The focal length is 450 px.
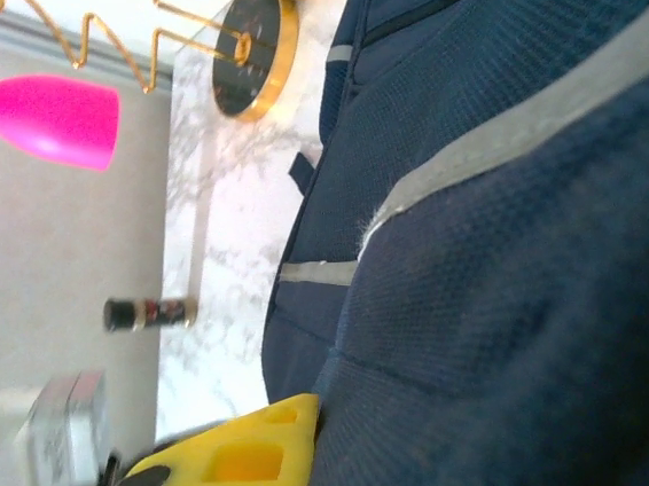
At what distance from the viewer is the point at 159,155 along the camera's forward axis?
0.778 m

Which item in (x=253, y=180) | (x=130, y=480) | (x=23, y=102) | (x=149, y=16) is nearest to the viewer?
(x=130, y=480)

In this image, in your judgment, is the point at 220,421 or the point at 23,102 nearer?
the point at 23,102

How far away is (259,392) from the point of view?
1.533ft

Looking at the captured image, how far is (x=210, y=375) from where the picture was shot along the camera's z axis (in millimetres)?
554

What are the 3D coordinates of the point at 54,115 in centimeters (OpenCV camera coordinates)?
(-24.6, -11.7, 41.6)

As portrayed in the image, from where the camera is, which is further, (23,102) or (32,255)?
(32,255)

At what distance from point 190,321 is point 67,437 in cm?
41.7

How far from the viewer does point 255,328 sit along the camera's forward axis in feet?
1.584

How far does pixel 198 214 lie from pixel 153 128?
0.254 meters

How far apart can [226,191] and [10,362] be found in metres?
0.390

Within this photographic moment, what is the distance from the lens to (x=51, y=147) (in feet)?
1.395

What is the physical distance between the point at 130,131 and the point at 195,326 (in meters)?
0.363

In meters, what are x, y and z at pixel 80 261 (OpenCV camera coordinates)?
(-0.368, 0.029, 0.688)

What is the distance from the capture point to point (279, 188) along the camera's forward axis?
467 mm

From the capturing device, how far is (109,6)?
607 millimetres

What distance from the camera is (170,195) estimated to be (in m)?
0.703

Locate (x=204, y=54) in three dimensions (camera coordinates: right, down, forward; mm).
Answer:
(-169, -266, 640)

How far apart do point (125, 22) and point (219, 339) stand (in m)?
0.469

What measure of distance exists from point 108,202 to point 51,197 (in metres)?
0.079

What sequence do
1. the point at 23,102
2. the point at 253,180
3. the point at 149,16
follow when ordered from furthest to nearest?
the point at 149,16 → the point at 253,180 → the point at 23,102

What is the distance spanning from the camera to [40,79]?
416 millimetres

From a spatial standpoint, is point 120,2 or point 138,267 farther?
point 138,267
